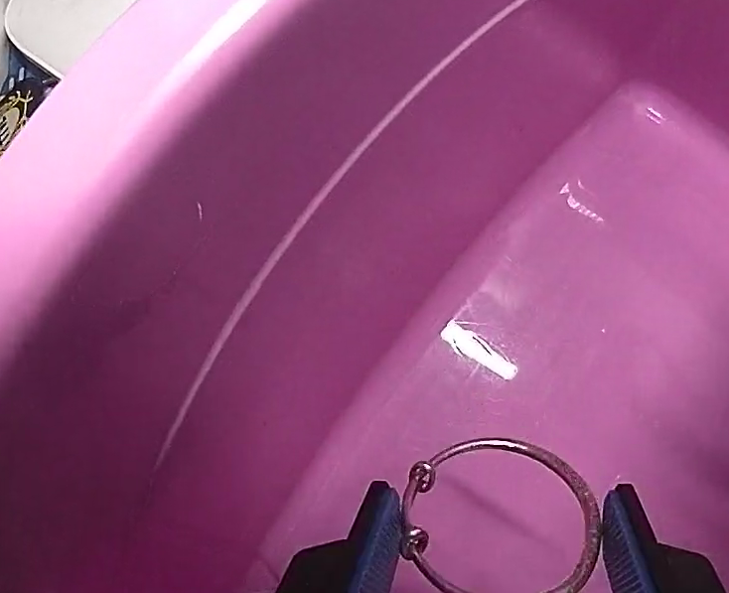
Question: Is point (140, 568) in front of the pink plastic basin at pixel (324, 99), as seen from the camera? (Y/N)
Answer: N

Question: Figure out whether point (186, 328) or point (559, 12) is nearer the camera.
Answer: point (186, 328)

Question: Tell me whether point (516, 425) is closer to the camera than point (155, 91). (Y/N)
Answer: N

Question: Can you tell if point (65, 10) is closer to the camera than point (541, 84)? (Y/N)
Answer: N

Question: What's the distance between the pink plastic basin at pixel (324, 99) and point (186, 328) (meters)?
Answer: 0.032 m

